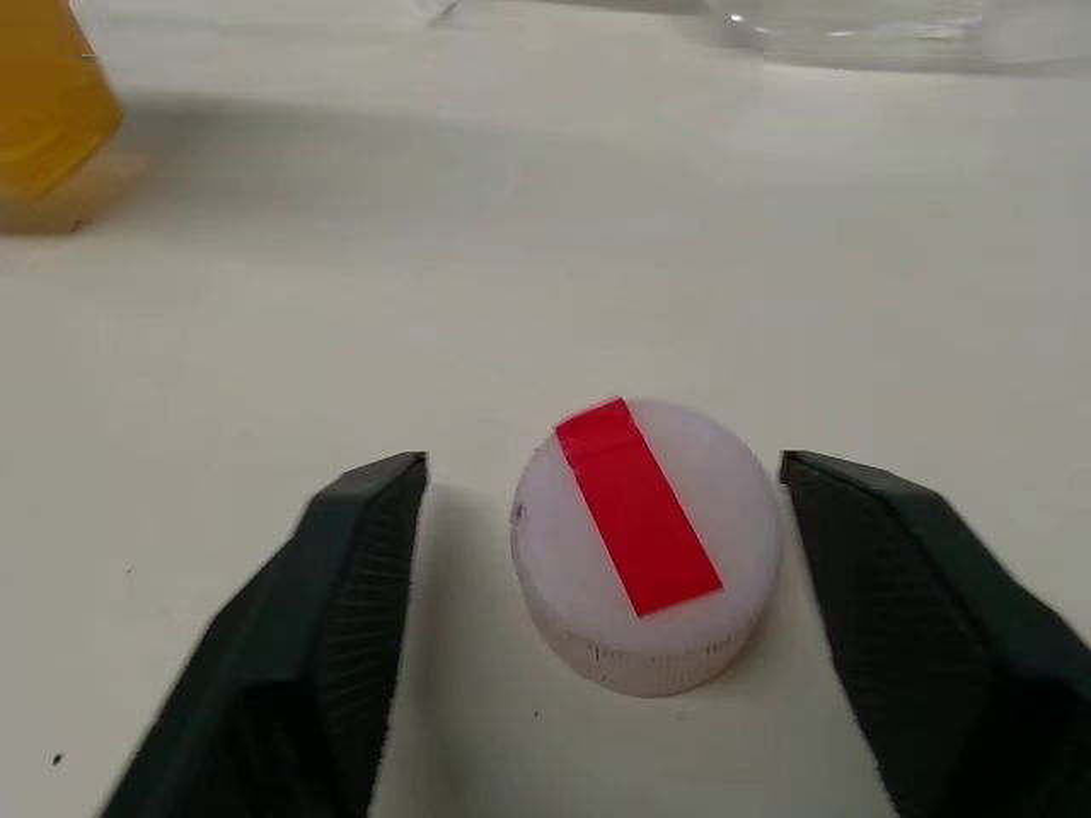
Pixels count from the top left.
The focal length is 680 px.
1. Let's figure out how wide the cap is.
3.5 cm
